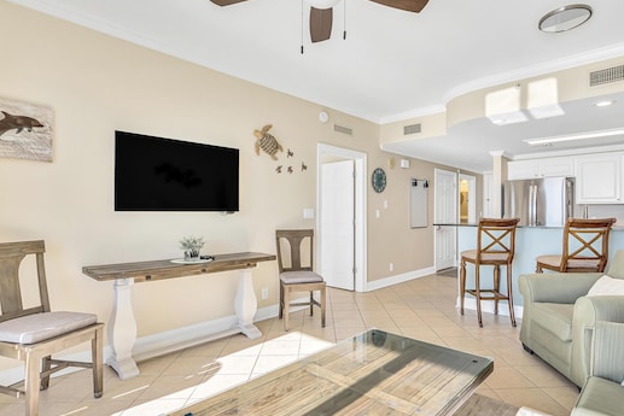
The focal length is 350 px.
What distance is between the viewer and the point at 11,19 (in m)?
2.49

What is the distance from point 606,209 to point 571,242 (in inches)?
116

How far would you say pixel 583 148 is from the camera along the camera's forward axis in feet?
17.1

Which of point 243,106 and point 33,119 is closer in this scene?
point 33,119

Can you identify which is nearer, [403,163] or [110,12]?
[110,12]

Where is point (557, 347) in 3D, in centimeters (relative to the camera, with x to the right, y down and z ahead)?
(169, 96, 226)

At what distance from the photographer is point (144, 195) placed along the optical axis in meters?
2.97

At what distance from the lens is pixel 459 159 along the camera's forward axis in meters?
6.36

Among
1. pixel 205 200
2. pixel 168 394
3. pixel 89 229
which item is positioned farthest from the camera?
pixel 205 200

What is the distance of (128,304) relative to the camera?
8.72 ft

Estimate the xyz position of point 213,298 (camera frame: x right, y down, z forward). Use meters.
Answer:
(-0.95, 0.88, 3.44)

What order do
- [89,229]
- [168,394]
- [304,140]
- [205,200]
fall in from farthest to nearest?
[304,140]
[205,200]
[89,229]
[168,394]

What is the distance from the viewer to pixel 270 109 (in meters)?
3.91

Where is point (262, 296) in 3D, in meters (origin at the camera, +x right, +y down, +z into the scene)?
(-0.53, 0.97, 3.86)

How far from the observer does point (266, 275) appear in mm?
3887

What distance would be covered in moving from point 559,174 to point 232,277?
5.42 meters

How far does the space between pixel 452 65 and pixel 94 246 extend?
351 centimetres

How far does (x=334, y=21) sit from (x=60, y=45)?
2.00 metres

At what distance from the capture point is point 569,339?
210cm

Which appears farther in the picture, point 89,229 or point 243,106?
point 243,106

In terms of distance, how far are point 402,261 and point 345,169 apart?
1.89m

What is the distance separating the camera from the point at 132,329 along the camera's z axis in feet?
8.77

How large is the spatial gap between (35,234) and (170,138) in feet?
3.97
